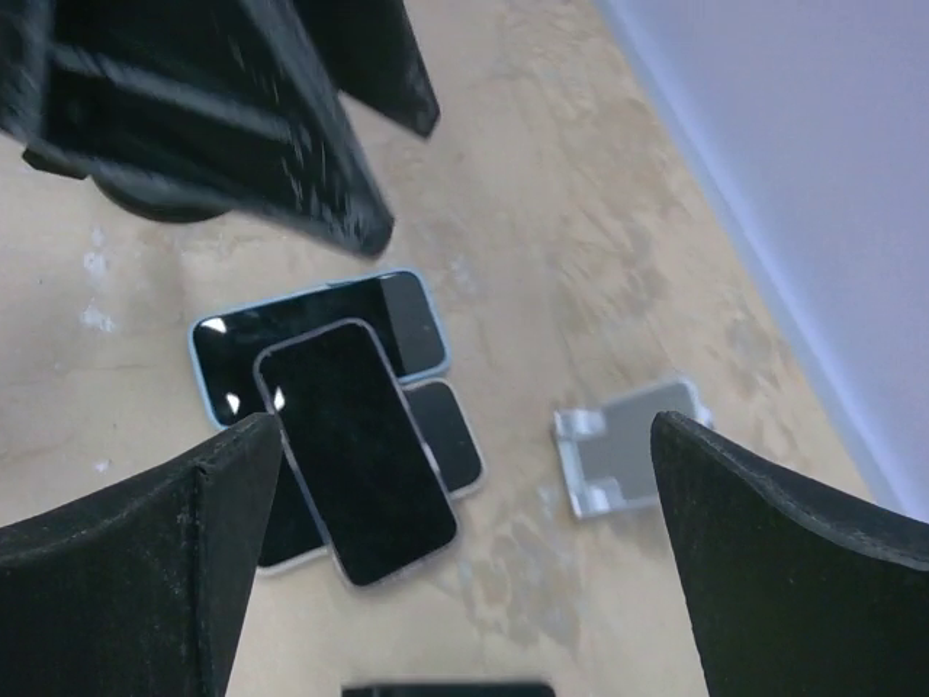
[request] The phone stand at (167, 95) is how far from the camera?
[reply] About 13.4 cm from the camera.
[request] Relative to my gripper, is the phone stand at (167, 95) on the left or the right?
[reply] Left, I think.
